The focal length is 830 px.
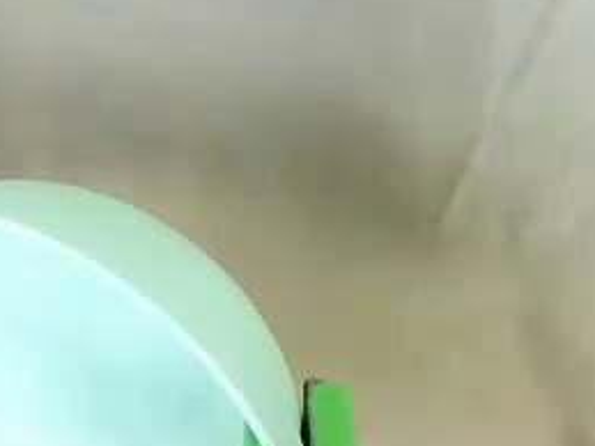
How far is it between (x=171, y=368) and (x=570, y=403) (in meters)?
0.250

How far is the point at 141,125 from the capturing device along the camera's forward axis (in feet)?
1.184

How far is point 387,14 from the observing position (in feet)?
1.100

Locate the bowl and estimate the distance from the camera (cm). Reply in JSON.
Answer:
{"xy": [40, 355], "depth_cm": 15.6}

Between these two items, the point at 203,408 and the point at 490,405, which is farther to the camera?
the point at 490,405

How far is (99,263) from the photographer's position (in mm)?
110

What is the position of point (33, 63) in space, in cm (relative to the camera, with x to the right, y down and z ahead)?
(-11.9, -7.2, 35.9)

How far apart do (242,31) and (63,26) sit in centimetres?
8.2

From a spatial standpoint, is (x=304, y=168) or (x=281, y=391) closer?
(x=281, y=391)

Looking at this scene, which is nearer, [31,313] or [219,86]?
[31,313]

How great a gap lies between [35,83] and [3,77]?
0.65 inches

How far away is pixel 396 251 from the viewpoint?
1.171 feet

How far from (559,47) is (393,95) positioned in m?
0.072

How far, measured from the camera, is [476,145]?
34.2 cm

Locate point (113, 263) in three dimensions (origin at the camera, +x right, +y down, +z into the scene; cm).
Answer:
(-2.5, 0.5, 11.2)

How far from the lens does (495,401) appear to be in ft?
1.167

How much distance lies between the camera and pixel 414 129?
0.344 meters

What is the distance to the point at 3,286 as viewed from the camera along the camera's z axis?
0.148 metres
